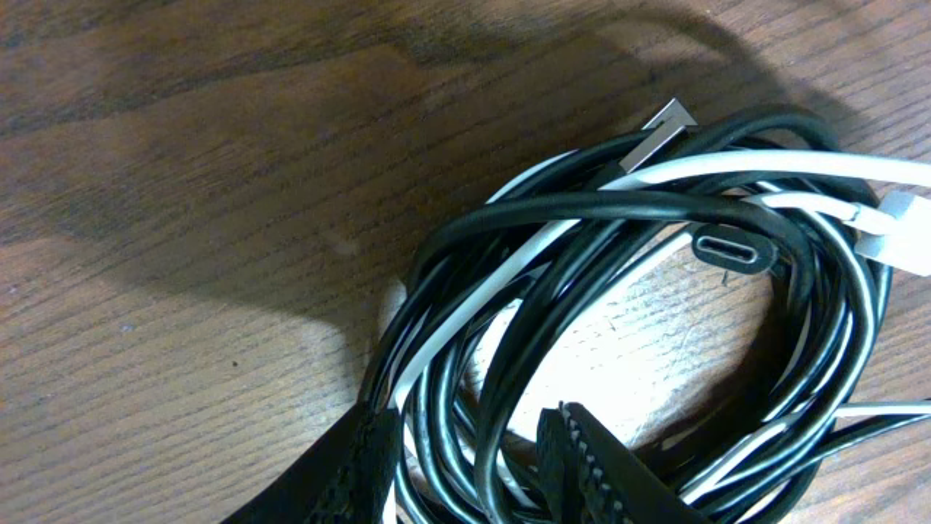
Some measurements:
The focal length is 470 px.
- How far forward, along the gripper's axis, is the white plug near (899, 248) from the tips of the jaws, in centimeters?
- 1.2 centimeters
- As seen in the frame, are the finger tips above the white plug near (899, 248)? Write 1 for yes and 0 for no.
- 0
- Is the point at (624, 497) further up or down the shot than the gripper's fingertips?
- down
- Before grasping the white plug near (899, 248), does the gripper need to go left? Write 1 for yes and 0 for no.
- 0
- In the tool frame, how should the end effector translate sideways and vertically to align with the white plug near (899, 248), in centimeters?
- 8.4 centimeters right, 3.5 centimeters up
